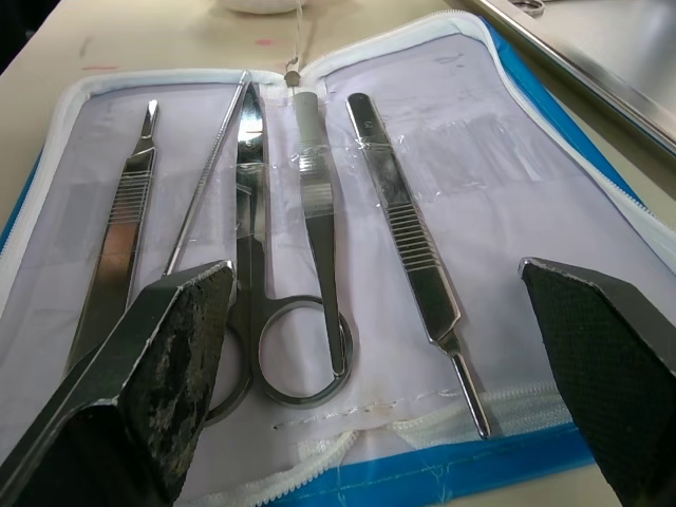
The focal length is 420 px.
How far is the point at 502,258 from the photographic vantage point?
107mm

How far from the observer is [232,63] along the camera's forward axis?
0.620ft

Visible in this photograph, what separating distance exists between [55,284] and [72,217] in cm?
2.5

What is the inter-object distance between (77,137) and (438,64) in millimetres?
138

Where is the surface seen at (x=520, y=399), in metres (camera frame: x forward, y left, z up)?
(0.086, -0.038, -0.031)

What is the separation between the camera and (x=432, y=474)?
7.8cm

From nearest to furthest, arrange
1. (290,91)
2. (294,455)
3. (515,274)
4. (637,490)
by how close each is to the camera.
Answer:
(637,490) → (294,455) → (515,274) → (290,91)

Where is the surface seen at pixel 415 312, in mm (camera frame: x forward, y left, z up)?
(100, -19, -15)

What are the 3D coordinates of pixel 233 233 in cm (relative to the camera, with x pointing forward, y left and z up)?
(11.7, 2.9, 0.5)

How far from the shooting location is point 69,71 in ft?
0.61

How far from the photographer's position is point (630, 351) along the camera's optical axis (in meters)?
0.06

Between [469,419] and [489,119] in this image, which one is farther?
[489,119]

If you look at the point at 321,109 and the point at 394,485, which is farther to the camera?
the point at 321,109

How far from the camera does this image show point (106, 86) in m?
0.17

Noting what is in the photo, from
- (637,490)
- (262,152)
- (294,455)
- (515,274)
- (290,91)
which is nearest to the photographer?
(637,490)

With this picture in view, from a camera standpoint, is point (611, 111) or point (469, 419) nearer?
point (469, 419)

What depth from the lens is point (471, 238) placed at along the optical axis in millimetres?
111

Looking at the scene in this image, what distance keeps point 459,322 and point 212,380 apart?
0.187ft

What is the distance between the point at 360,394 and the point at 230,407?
2.8 centimetres

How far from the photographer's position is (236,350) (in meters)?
0.10

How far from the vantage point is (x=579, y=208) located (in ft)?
0.37

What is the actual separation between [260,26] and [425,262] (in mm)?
177

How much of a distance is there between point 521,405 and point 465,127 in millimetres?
90
